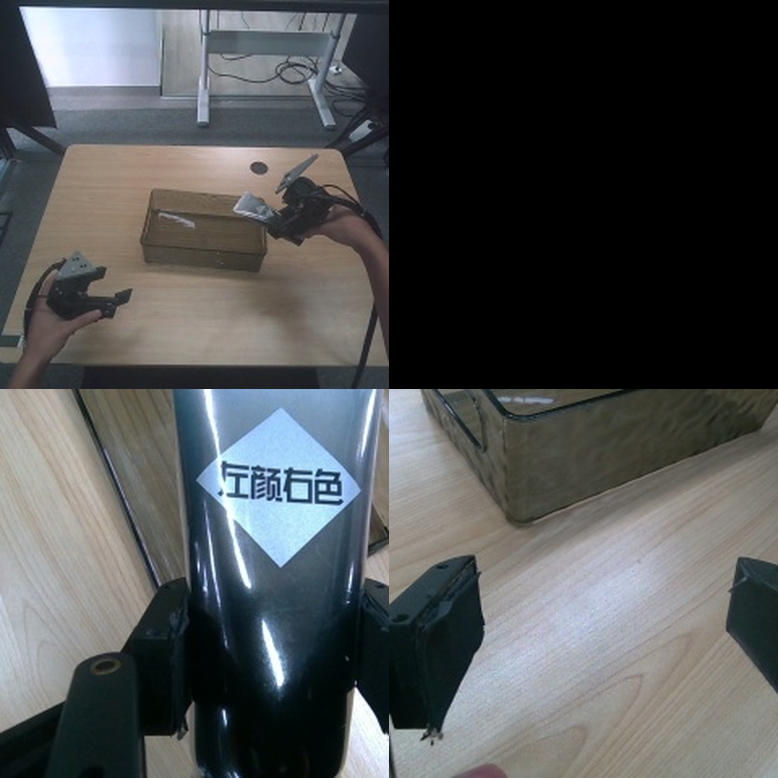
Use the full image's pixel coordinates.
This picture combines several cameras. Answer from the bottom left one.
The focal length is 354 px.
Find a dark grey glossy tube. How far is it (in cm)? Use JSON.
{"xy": [271, 552], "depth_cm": 7.4}
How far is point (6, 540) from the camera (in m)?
0.24
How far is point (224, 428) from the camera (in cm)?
7.3
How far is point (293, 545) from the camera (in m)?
0.07
